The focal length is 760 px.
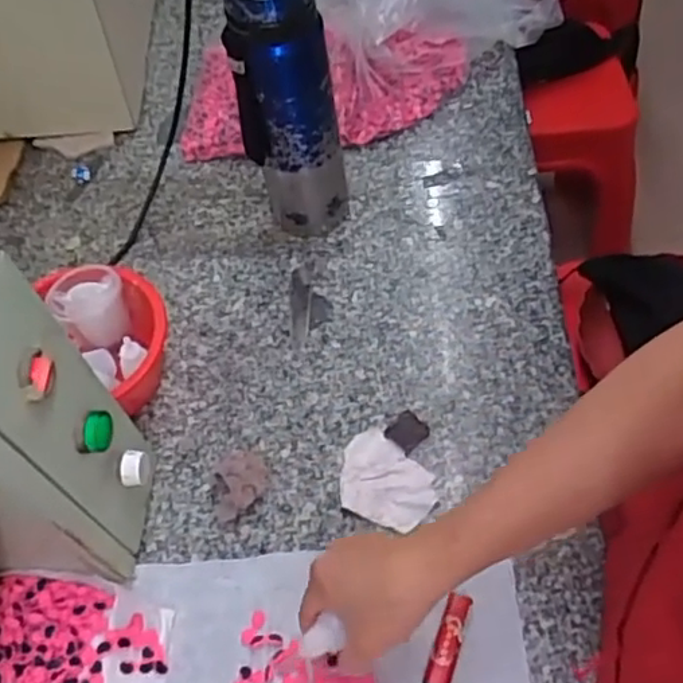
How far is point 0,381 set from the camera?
426 millimetres

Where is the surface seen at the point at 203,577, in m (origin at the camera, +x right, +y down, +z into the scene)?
(-0.105, 0.181, 0.603)

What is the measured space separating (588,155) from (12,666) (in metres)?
1.093

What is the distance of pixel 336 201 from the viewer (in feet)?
2.494

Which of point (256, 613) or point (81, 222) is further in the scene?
point (81, 222)

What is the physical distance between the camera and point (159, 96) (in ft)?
3.057

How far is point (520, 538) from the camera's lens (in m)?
0.443

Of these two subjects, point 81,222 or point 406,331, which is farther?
point 81,222

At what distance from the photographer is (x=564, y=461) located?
0.439 m

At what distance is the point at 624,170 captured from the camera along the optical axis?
4.204ft

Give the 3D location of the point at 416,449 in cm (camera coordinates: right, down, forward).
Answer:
(6.3, 9.0, 64.3)

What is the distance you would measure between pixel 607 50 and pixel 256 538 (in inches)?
41.40

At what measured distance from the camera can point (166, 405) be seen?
69.5 centimetres

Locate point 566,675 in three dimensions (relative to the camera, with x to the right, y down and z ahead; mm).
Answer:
(159, 234, 540)

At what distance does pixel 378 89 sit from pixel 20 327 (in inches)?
21.01

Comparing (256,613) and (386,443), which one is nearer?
(256,613)

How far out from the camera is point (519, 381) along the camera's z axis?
0.669 metres

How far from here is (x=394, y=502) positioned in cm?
61.8

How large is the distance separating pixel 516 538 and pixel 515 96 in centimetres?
59.2

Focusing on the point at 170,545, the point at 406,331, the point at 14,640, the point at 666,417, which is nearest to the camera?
the point at 666,417

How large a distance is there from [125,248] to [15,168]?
0.621 ft

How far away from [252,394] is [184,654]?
0.218 meters

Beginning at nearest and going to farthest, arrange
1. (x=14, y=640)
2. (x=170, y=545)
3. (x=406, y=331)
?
(x=14, y=640) → (x=170, y=545) → (x=406, y=331)
